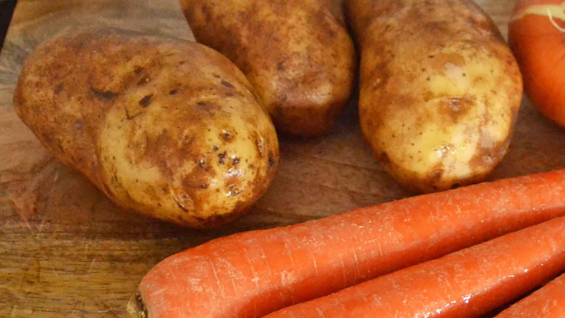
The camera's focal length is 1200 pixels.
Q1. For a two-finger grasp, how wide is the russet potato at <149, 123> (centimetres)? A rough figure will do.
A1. Best guess: 7 cm.

